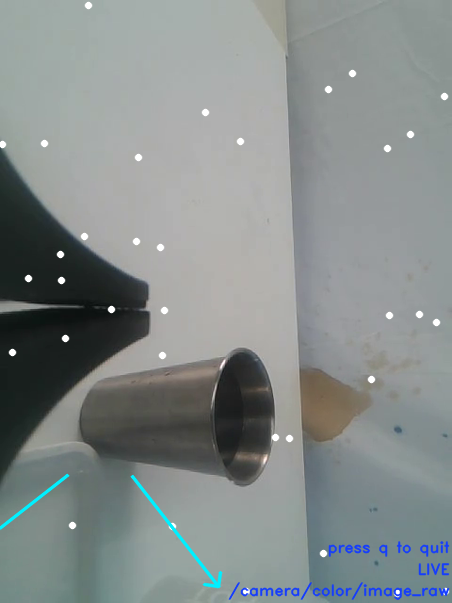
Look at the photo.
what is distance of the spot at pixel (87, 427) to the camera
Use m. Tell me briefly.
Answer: 0.344m or so.
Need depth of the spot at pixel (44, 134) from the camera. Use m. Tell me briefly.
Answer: About 0.345m from the camera.
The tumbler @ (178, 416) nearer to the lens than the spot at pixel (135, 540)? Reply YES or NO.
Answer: YES.
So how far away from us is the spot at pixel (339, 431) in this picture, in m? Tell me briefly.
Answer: I'd estimate 0.733m.
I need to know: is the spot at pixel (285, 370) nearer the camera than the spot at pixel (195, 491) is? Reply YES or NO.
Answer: NO.
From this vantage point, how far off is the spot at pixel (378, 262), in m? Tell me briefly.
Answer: The spot at pixel (378, 262) sits about 0.743m away.
